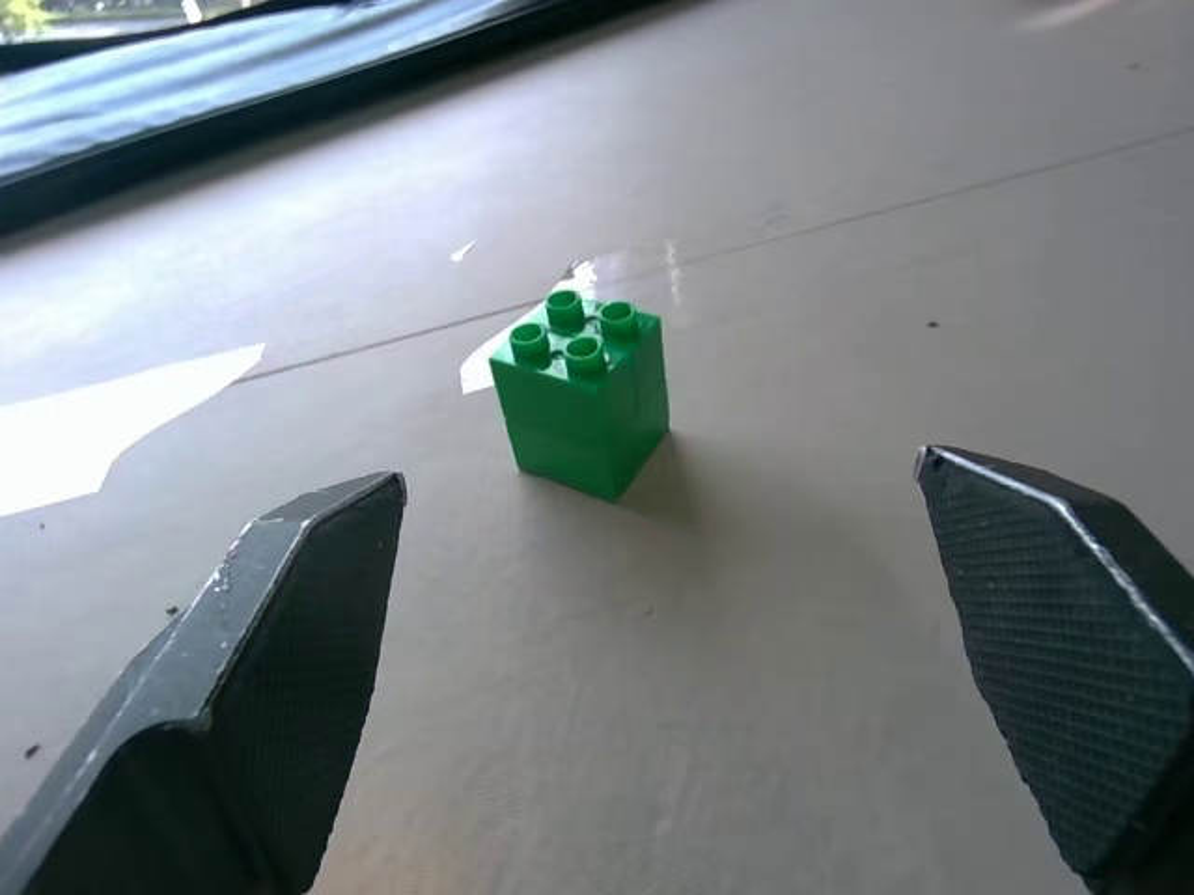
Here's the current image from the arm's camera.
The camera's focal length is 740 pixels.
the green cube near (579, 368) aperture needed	0.049 m.
